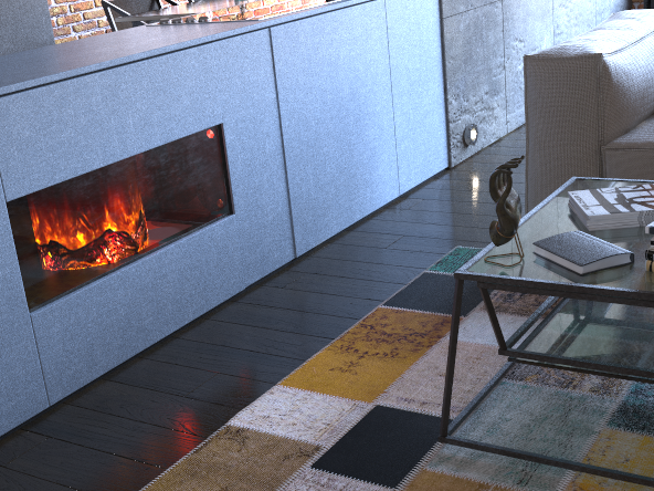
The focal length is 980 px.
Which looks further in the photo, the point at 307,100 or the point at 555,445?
the point at 307,100

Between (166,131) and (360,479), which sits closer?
(360,479)

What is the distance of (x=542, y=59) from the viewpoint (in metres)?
3.19

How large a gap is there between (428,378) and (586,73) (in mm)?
1215

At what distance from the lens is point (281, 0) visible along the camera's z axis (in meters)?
3.97

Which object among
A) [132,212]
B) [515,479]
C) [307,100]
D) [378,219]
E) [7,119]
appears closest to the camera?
[515,479]

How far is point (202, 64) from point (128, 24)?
11.0 ft

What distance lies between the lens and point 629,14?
379cm

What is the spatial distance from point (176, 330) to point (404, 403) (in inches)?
34.1

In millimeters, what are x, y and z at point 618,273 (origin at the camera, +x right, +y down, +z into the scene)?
(579, 56, 1969)

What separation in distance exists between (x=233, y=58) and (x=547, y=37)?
281 centimetres

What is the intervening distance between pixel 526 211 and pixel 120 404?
62.4 inches

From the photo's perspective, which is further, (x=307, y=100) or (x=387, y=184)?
(x=387, y=184)

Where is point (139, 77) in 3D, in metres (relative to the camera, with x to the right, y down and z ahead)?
(-0.52, -0.47, 2.72)

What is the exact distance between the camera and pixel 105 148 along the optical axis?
2629mm

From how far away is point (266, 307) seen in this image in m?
3.09

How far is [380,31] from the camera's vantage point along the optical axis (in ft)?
12.6

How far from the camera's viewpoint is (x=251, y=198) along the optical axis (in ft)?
10.6

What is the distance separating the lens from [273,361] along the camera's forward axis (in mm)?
2706

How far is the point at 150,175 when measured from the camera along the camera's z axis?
2820 millimetres

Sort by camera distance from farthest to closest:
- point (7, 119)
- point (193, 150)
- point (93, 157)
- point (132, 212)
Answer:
point (193, 150) → point (132, 212) → point (93, 157) → point (7, 119)

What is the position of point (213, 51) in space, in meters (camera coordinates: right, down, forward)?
(-0.35, -0.59, 2.99)

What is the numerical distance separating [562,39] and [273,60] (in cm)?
285
